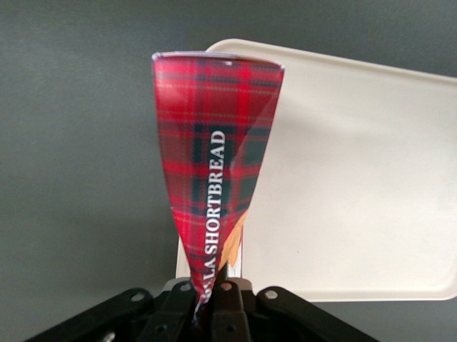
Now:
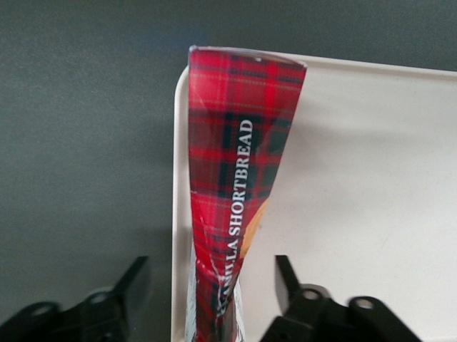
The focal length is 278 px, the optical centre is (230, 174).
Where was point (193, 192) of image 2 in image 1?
moved
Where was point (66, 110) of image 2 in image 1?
[106, 80]
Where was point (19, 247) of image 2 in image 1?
[61, 187]
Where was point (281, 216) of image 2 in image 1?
[269, 178]
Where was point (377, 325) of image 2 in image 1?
on the gripper
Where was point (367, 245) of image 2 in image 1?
[337, 208]
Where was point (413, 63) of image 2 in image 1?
[382, 62]
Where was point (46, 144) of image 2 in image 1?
[89, 106]
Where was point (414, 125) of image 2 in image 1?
[380, 112]
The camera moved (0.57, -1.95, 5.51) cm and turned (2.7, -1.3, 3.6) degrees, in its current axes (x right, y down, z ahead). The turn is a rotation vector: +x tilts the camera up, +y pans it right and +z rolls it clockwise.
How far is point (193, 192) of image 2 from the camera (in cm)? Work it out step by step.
In image 1: it moved, so can't triangulate
Depth by eye ≈ 9.8 cm
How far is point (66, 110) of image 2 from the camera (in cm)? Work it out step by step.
In image 1: (106, 80)
Lens distortion: small
Without the rotation = (106, 80) rotated by (-2.7, 1.3, -3.6) degrees = (110, 103)
Shift in x = 110 − 66 = 44 px
Pixels from centre = 110 − 230 = -120 px
Depth = (focal length × move right − pixels from centre × move ahead) / shift = (278 × 0.57 − (-120) × 5.51) / 44 = (158.46 − (-661.2)) / 44 = 819.66 / 44 = 18.6 cm
